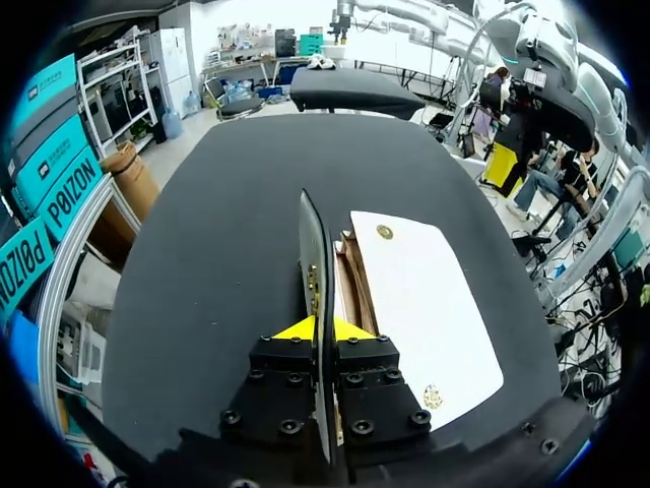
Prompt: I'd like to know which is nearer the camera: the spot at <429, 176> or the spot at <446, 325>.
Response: the spot at <446, 325>

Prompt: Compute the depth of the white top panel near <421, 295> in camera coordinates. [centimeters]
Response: 16 cm

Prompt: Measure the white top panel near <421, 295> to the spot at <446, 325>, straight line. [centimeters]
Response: 3 cm

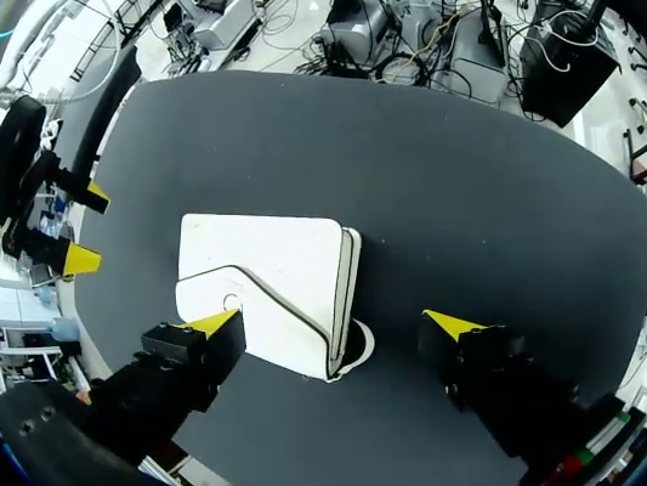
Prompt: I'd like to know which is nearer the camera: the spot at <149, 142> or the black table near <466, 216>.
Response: the black table near <466, 216>

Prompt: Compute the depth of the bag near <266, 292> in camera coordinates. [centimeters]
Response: 22 cm

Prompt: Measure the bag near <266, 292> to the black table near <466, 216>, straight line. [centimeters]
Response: 20 cm

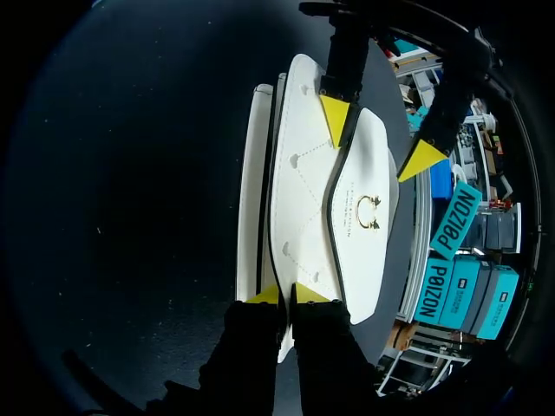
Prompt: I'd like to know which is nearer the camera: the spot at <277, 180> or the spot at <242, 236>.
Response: the spot at <277, 180>

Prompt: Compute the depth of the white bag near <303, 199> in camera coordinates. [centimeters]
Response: 11 cm

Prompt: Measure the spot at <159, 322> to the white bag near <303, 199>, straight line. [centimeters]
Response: 12 cm

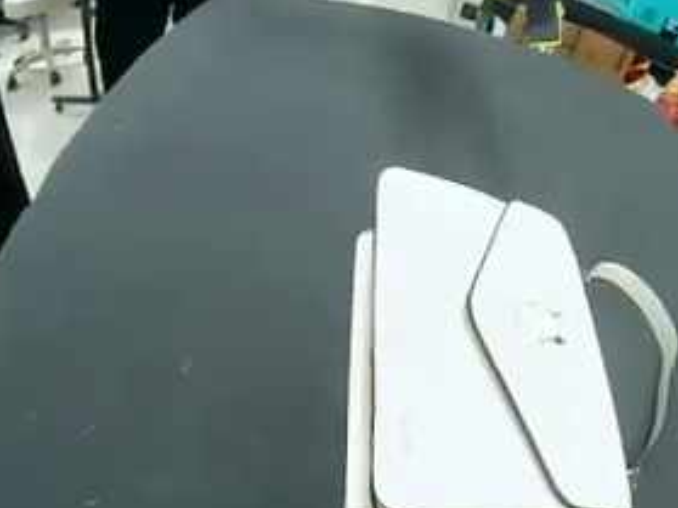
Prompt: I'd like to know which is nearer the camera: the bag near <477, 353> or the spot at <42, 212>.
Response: the bag near <477, 353>

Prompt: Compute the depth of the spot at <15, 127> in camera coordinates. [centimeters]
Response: 167 cm

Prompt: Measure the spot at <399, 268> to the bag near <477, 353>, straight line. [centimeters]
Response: 6 cm

